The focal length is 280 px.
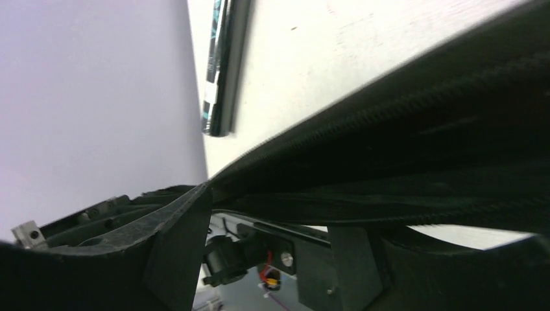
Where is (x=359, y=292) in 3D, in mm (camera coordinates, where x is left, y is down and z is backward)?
(-27, 43, -87)

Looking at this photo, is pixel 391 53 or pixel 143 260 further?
pixel 391 53

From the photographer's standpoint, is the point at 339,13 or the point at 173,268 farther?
the point at 339,13

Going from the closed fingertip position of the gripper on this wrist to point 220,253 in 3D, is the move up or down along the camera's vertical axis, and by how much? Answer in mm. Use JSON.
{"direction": "down", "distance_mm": 164}

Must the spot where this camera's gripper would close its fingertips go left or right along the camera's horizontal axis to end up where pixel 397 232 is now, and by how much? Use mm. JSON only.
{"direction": "right", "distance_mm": 40}

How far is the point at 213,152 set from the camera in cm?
75.1

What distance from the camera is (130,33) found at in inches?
26.70

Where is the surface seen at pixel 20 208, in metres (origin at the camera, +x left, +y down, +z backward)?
(0.521, 0.110, -0.573)

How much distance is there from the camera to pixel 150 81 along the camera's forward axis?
2.354ft

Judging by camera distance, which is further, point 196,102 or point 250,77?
point 196,102

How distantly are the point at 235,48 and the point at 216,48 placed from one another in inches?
1.47

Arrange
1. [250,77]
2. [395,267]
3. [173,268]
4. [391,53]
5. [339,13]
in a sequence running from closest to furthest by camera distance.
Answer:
[395,267], [173,268], [391,53], [339,13], [250,77]

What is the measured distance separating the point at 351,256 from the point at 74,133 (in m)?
0.709

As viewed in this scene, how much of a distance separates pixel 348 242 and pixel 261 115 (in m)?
0.486

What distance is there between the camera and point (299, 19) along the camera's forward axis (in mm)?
456

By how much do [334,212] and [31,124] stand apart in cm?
71.3

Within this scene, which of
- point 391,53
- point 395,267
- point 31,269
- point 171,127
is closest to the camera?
point 31,269

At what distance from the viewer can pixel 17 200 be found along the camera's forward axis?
567 mm

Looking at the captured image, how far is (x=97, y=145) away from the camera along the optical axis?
650mm

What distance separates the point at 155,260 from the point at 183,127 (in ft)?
2.463

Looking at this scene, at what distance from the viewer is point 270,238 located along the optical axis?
0.589m

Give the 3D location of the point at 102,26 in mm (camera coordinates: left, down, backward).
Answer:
(391, -297, -640)

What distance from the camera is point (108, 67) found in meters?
0.654

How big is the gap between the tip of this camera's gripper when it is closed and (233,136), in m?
0.520

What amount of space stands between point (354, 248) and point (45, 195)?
72.2 cm

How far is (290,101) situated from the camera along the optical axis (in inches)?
19.65

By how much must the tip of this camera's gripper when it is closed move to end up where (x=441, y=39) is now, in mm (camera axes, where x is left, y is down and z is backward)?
(-186, -144, -153)
